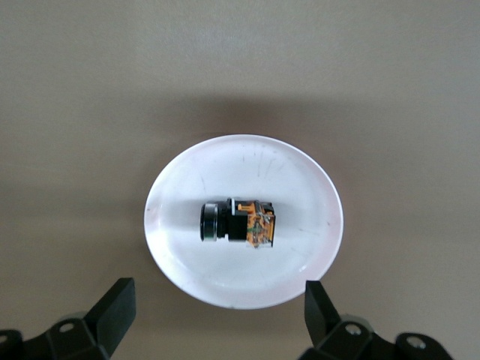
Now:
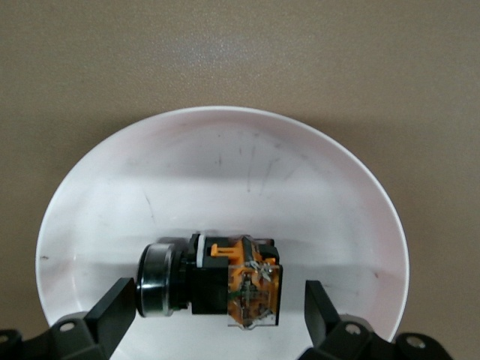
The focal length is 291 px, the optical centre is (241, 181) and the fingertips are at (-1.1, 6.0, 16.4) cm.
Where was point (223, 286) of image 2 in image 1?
[244, 225]
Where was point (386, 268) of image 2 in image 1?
[333, 220]
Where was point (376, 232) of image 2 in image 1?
[327, 200]
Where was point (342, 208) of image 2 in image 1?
[310, 186]
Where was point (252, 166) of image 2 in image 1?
[261, 162]
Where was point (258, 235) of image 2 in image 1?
[262, 200]
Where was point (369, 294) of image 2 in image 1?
[324, 234]
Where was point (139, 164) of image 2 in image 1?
[198, 160]
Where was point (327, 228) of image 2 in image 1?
[301, 197]
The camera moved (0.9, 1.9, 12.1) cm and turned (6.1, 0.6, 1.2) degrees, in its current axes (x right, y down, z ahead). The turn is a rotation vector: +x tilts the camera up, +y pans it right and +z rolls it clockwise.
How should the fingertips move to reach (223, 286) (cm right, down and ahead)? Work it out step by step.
Same point in image 1: (244, 225)
Lens distortion: small
Without the rotation = (244, 225) rotated by (-6.1, -0.6, -1.2) degrees = (242, 257)
Parallax in y = 257 - 286 = -29 px
Pixels from centre = 257 - 181 = 76 px
Depth = (focal length * move down - pixels from centre * move ahead) / parallax = (291 * 1.9 - 76 * 12.1) / (-29) = (552.9 - 919.6) / (-29) = -366.7 / (-29) = 12.6 cm
Right of the camera = (x - centre x) * depth / focal length = (223 - 241) * 12.6 / 291 = -0.8 cm
Down from the camera = (y - centre y) * depth / focal length = (286 - 181) * 12.6 / 291 = 4.5 cm
Offset = (right, down, depth) - fingertips = (-0.8, 4.5, 12.6) - (-1.1, 6.0, 16.4) = (0.3, -1.5, -3.8) cm
If I closed now, would that point be between the fingertips? maybe
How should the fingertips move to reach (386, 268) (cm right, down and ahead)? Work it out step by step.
Same point in image 1: (333, 220)
Lens distortion: small
Without the rotation = (333, 220) rotated by (-6.1, -0.6, -1.2) degrees = (333, 250)
Parallax in x = 333 - 386 = -53 px
Pixels from centre = 333 - 241 = 92 px
Depth = (focal length * move right - pixels from centre * move ahead) / parallax = (291 * 0.9 - 92 * 12.1) / (-53) = (261.9 - 1113.2) / (-53) = -851.3 / (-53) = 16.1 cm
Right of the camera = (x - centre x) * depth / focal length = (386 - 241) * 16.1 / 291 = 8.0 cm
Down from the camera = (y - centre y) * depth / focal length = (268 - 181) * 16.1 / 291 = 4.8 cm
Offset = (right, down, depth) - fingertips = (8.0, 4.8, 16.1) - (-1.1, 6.0, 16.4) = (9.1, -1.2, -0.3) cm
If I closed now, would that point be between the fingertips? no
